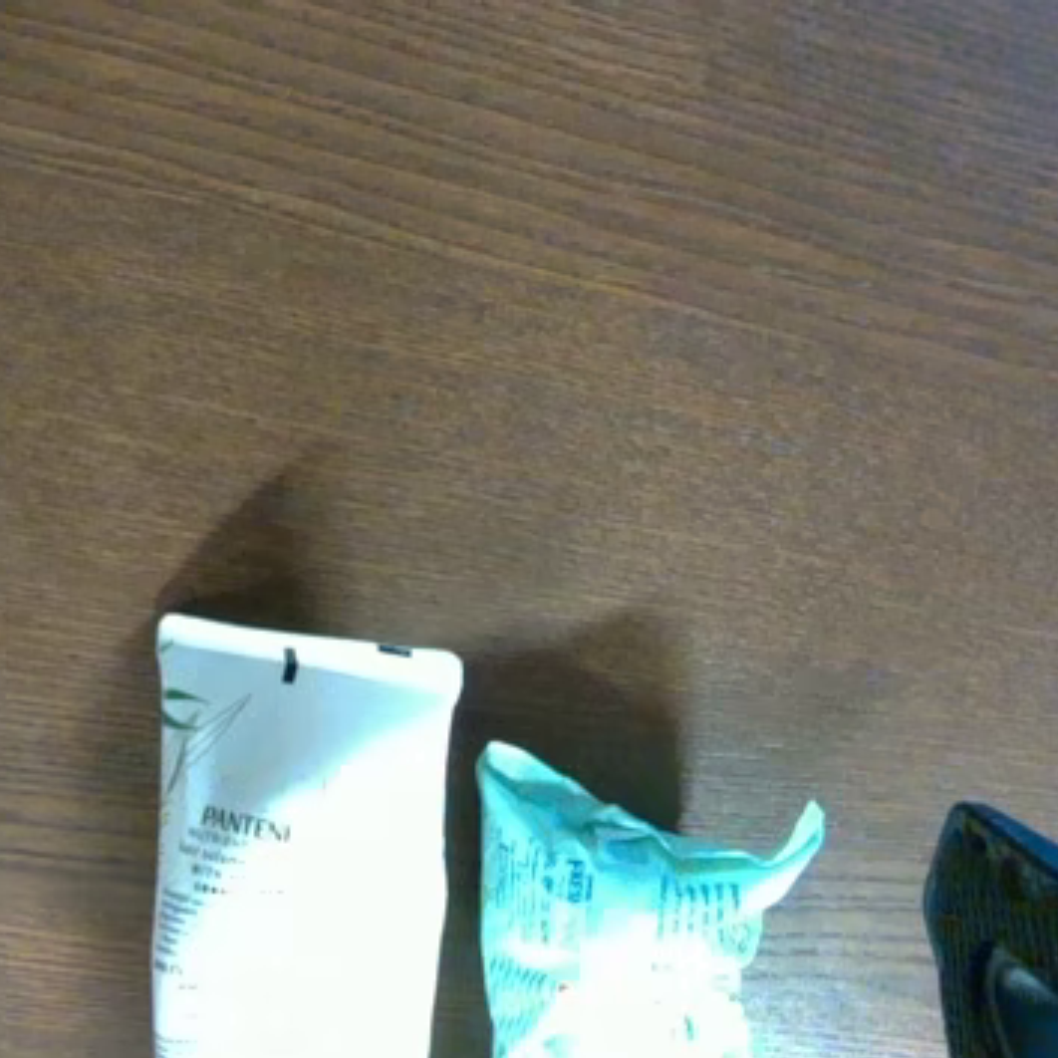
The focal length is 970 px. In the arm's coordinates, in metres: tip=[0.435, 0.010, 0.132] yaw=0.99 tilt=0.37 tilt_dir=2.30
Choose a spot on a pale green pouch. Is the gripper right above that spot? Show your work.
Pale green pouch: at (623, 907)
Where the gripper would land: (333, 649)
Error right in the image ≈ 0.061 m
Error up in the image ≈ -0.053 m
Image right, in the arm's axes = (cos(yaw), sin(yaw)) = (cos(0.99), sin(0.99)) = (0.549, 0.836)
Image up, in the arm's axes = (-sin(yaw), cos(yaw)) = (-0.836, 0.549)
Move = error right × image right + error up × image up = 0.061 × (0.549, 0.836) + (-0.053) × (-0.836, 0.549) = (0.078, 0.022) m
Target = tip + move = (0.435, 0.010) + (0.078, 0.022) = (0.513, 0.032) m
Distance to move = √(0.078² + 0.022²) = 0.081 m
Lined up (within 0.02 m)? 0.081 ≥ 0.02, so no
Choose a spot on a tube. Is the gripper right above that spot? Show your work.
Tube: at (306, 715)
Where the gripper would land: (333, 649)
Error right in the image ≈ -0.005 m
Error up in the image ≈ -0.014 m
Image right, in the arm's axes = (cos(yaw), sin(yaw)) = (cos(0.99), sin(0.99)) = (0.549, 0.836)
Image up, in the arm's axes = (-sin(yaw), cos(yaw)) = (-0.836, 0.549)
Move = error right × image right + error up × image up = -0.005 × (0.549, 0.836) + (-0.014) × (-0.836, 0.549) = (0.009, -0.012) m
Target = tip + move = (0.435, 0.010) + (0.009, -0.012) = (0.444, -0.002) m
Distance to move = √(0.009² + (-0.012)²) = 0.015 m
Lined up (within 0.02 m)? 0.015 < 0.02, so yes
